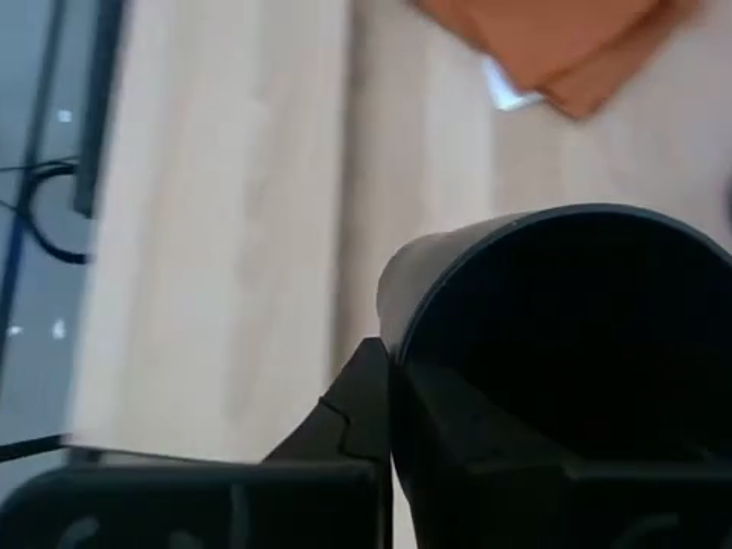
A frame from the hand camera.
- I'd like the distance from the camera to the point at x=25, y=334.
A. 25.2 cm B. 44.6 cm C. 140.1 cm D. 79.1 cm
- C
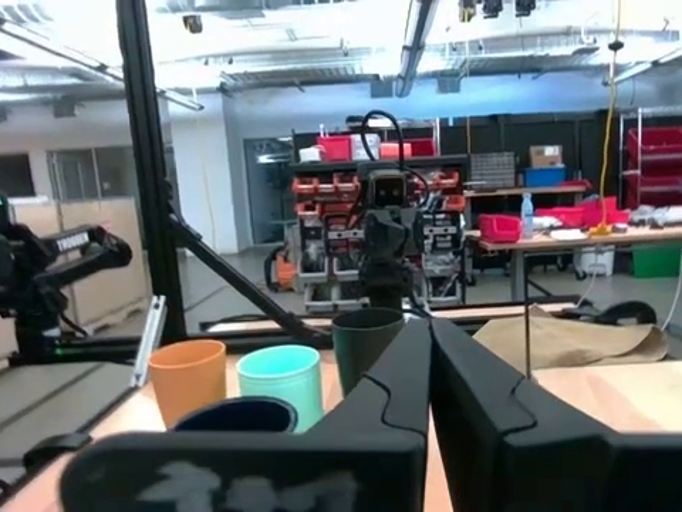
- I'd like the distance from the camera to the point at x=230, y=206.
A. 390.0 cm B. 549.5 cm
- B
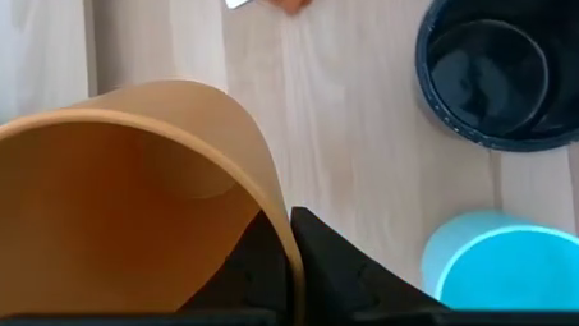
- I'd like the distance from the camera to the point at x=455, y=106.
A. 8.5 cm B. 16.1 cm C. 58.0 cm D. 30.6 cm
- D
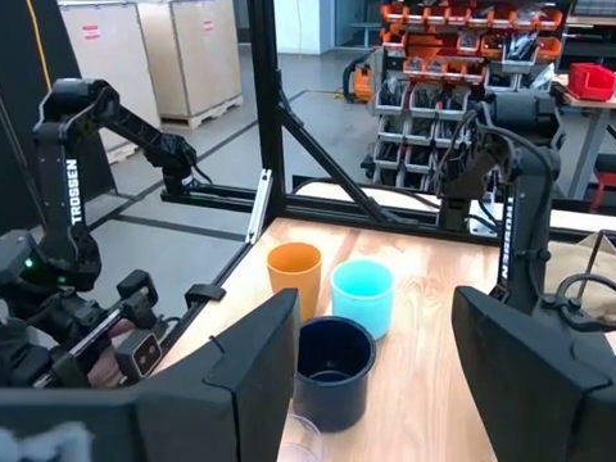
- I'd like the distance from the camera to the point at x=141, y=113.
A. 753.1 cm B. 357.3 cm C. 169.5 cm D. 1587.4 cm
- B
